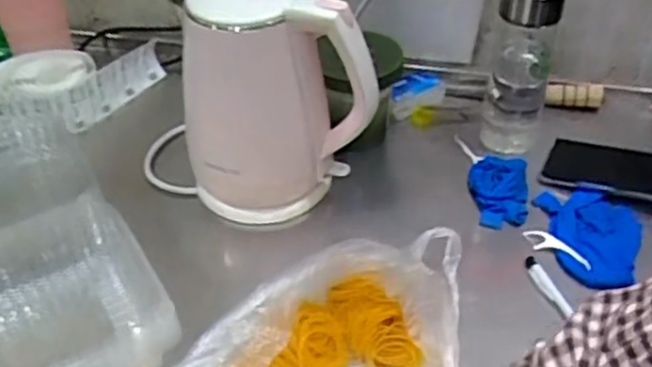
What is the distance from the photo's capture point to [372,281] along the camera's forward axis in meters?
0.609

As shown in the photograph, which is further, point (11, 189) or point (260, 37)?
point (11, 189)

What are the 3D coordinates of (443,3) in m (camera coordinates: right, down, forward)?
(0.134, -0.204, 0.814)

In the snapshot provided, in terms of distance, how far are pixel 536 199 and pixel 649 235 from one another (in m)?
0.115

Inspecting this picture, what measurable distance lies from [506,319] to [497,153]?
0.710 feet

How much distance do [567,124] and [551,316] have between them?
273mm

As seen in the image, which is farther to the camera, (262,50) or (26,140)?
(26,140)

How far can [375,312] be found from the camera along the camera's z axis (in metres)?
0.606

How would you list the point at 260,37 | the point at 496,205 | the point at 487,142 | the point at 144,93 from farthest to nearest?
1. the point at 144,93
2. the point at 487,142
3. the point at 496,205
4. the point at 260,37

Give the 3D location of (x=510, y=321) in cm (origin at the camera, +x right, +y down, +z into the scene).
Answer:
(16.8, 12.6, 64.3)

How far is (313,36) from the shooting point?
0.627 metres

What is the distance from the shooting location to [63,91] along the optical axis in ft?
2.658

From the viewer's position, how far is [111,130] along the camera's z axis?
2.833 ft

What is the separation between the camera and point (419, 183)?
755 mm

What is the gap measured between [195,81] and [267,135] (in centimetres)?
8.2

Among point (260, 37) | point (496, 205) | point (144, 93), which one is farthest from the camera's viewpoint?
point (144, 93)

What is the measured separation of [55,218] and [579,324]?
1.591 feet

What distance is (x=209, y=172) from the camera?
2.312 ft

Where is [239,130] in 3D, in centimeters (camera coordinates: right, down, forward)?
(-8.0, -4.9, 66.4)

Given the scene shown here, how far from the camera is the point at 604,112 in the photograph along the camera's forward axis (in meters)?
0.837

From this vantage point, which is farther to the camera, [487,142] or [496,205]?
[487,142]

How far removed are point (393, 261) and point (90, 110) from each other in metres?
0.440

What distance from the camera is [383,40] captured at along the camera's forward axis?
2.494ft
